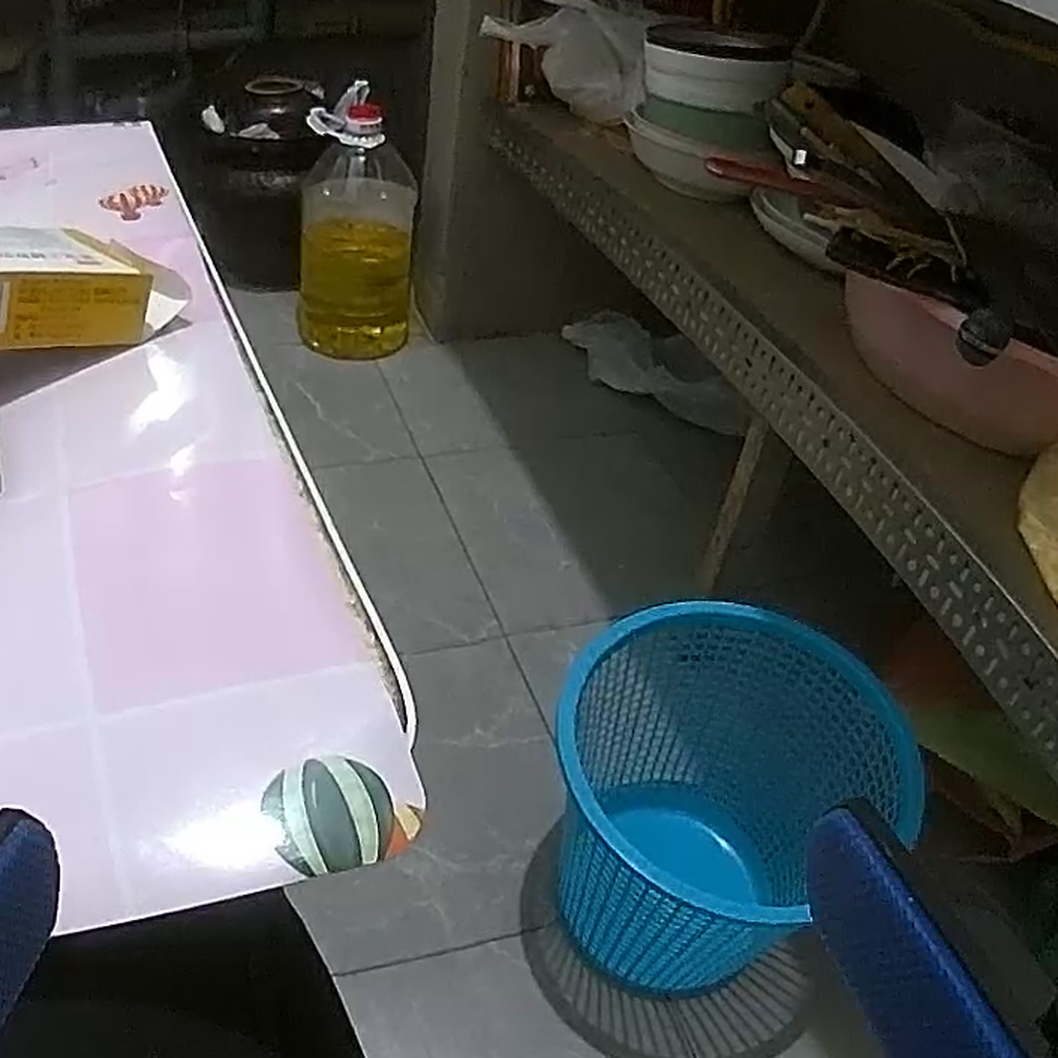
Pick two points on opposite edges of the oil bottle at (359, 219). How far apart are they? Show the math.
Actual size: about 15.1 cm
Edges: (302, 217), (413, 222)
Size in pixels = sqrt((413 - 302)^2 + (222 - 217)^2) = 111 px
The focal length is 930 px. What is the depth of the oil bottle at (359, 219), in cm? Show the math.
Distance from the camera = focal length * actual size / size in pixels = 930 * 15.1 / 111 = 126.5 cm
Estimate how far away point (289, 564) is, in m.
0.29
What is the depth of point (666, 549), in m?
1.02
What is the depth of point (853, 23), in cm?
100.8
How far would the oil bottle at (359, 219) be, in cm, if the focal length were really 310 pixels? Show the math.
Distance from the camera = focal length * actual size / size in pixels = 310 * 15.1 / 111 = 42.2 cm
